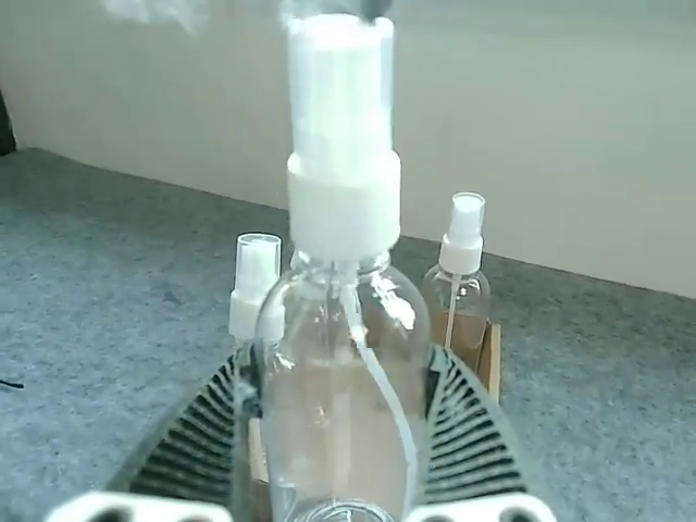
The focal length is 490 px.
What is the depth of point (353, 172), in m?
0.09
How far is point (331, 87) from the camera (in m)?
0.08
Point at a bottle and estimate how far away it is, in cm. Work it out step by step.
Location: (455, 288)
Edge pixels: (423, 285), (488, 280)
Apparent span = √((488 - 423)² + (285 - 280)²) = 65 px
Actual span ≈ 3.8 cm
Depth = focal length · actual span / apparent span = 490 · 3.8 / 65 = 28.6 cm
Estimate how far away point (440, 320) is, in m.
0.29
